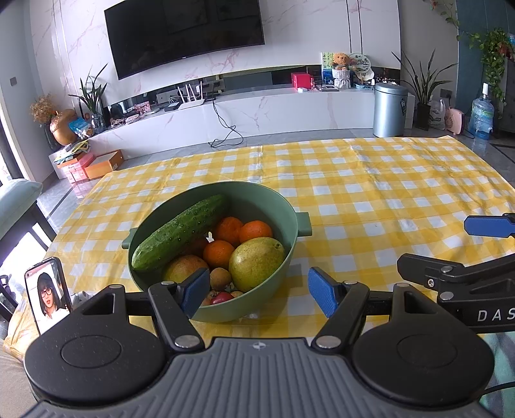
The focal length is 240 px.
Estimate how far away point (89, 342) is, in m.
0.049
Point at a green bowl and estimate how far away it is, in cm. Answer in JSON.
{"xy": [253, 201], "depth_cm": 33.2}
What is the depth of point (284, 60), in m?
1.604
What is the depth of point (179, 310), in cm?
7.8
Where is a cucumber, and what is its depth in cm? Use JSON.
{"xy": [167, 241], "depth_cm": 24.7}
